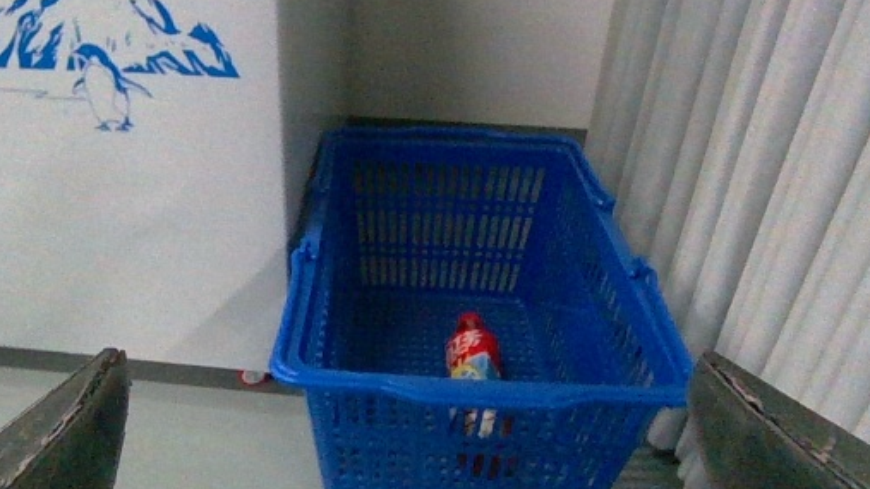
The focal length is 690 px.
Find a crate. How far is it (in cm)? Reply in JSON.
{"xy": [381, 462], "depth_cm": 64.0}
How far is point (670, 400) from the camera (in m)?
0.522
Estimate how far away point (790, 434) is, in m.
0.080
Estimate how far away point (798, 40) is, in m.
0.506
